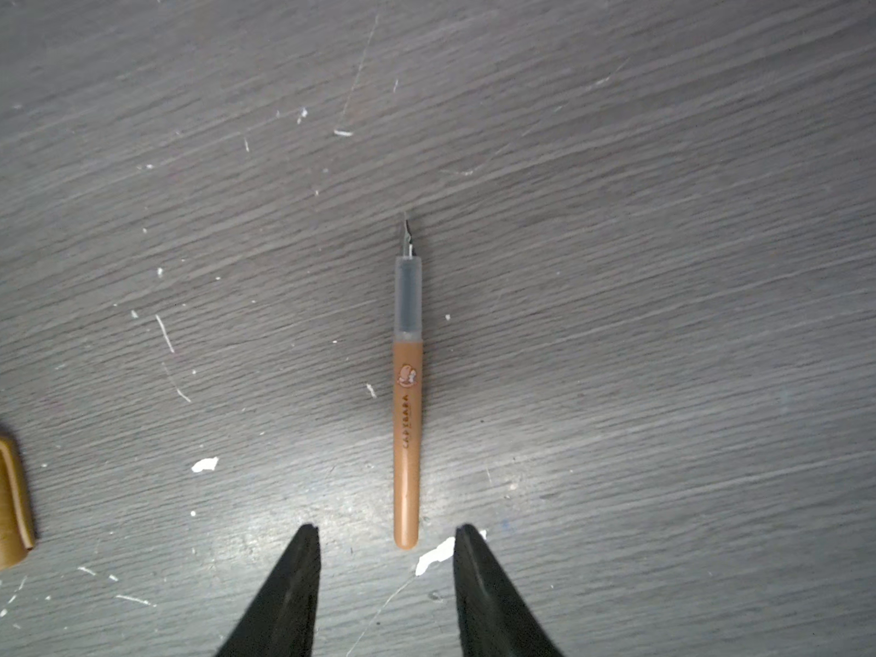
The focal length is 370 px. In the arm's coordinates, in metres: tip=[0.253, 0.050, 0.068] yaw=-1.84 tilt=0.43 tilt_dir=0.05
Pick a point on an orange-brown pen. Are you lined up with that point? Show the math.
Orange-brown pen: pixel (407, 444)
Where the gripper would land: (403, 460)
Error right in the picture ≈ 0.001 m
Error up in the picture ≈ 0.007 m
Picture right, in the arm's axes = (cos(yaw), sin(yaw)) = (cos(-1.84), sin(-1.84)) = (-0.266, -0.964)
Picture up, in the arm's axes = (-sin(yaw), cos(yaw)) = (0.964, -0.266)
Move = error right * picture right + error up * picture up = 0.001 * (-0.266, -0.964) + 0.007 * (0.964, -0.266) = (0.006, -0.003) m
New position = tip + move = (0.253, 0.050) + (0.006, -0.003) = (0.259, 0.047) m
Length of the move = sqrt(0.006^2 + (-0.003)^2) = 0.007 m
Lined up (within 0.02 m)? 0.007 < 0.02, so yes
